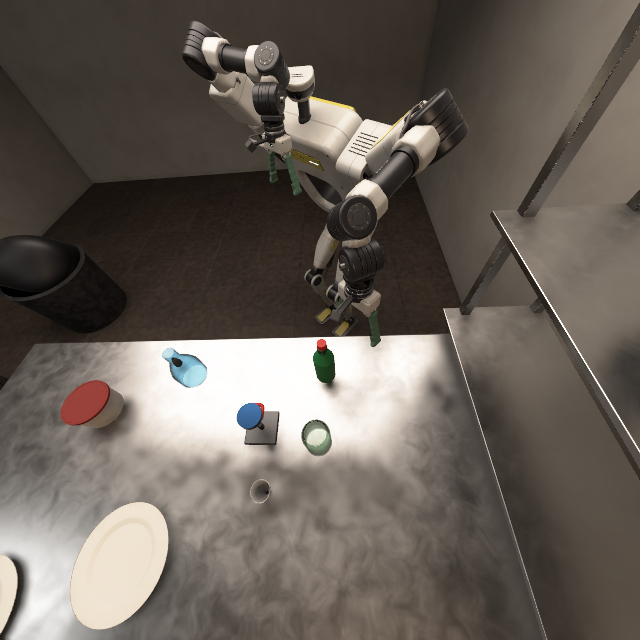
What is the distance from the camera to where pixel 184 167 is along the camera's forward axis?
3704 millimetres

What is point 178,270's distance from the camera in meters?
2.648

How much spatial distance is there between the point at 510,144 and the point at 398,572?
79.83 inches

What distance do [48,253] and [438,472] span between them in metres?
2.537

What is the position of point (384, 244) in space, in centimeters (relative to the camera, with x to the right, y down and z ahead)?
(64.8, -75.8, 262.4)

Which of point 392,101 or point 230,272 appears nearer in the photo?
point 230,272

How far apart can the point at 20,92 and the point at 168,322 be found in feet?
11.537

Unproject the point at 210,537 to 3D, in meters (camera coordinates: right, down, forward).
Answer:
(-0.288, 0.572, 0.687)

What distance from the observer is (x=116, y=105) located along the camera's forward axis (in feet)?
10.278

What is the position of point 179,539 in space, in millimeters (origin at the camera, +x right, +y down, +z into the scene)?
(-371, 579, 690)

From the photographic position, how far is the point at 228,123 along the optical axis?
326.0cm

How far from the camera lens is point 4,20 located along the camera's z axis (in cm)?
258.9

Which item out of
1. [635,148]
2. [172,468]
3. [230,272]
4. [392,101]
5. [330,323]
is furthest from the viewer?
[392,101]

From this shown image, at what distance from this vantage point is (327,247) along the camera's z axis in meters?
1.570

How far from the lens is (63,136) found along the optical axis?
3.415m

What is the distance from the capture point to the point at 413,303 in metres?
2.179

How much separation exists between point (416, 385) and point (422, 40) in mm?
3593

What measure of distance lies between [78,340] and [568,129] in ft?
10.237

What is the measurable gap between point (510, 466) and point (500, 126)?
188.4 cm

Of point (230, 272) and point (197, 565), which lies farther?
point (230, 272)

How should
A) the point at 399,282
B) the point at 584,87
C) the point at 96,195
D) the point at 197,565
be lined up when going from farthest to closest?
the point at 96,195, the point at 399,282, the point at 584,87, the point at 197,565

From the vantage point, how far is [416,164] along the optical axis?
1.700ft

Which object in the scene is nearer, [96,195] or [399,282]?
[399,282]
